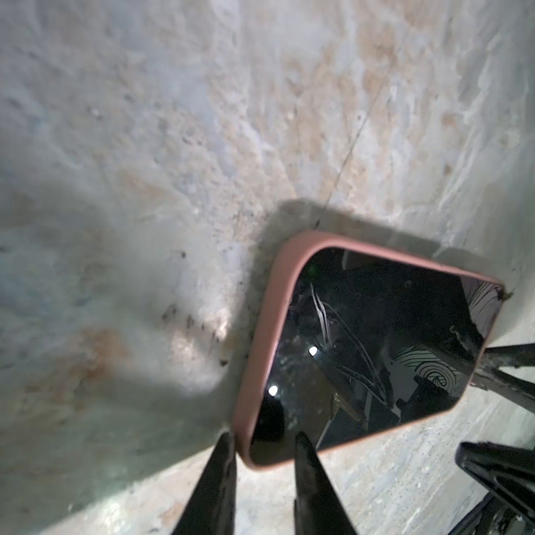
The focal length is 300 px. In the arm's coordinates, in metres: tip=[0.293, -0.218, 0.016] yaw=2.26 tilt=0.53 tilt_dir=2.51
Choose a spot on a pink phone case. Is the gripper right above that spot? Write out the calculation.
Pink phone case: at (261, 352)
Spot straight below the gripper: (260, 448)
Offset right in the image: about 0.003 m
Offset up in the image: about 0.030 m
Image right, in the arm's axes = (cos(yaw), sin(yaw)) = (cos(2.26), sin(2.26)) = (-0.636, 0.772)
Image up, in the arm's axes = (-sin(yaw), cos(yaw)) = (-0.772, -0.636)
Move = offset right * image right + offset up * image up = 0.003 * (-0.636, 0.772) + 0.030 * (-0.772, -0.636) = (-0.025, -0.017) m
Goal = tip + move = (0.293, -0.218) + (-0.025, -0.017) = (0.268, -0.235) m
Distance to move = sqrt((-0.025)^2 + (-0.017)^2) = 0.030 m
Lined up (within 0.02 m)? 0.030 >= 0.02, so no
